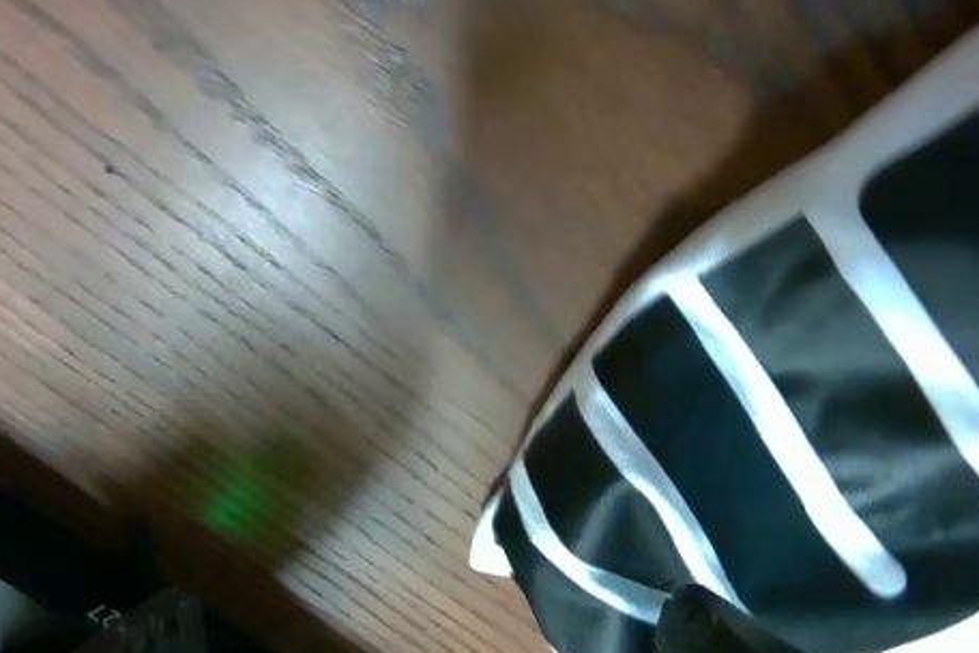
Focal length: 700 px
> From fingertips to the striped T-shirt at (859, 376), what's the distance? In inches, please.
3.6
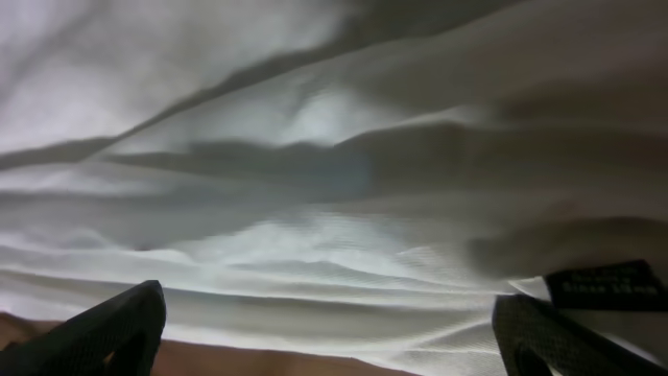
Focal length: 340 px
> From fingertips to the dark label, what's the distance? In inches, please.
2.8
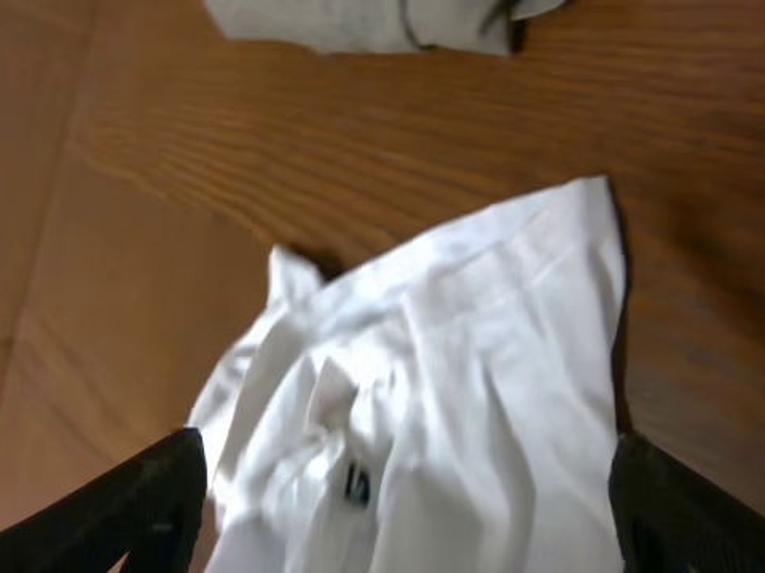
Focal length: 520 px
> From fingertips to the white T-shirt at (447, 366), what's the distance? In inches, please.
5.3
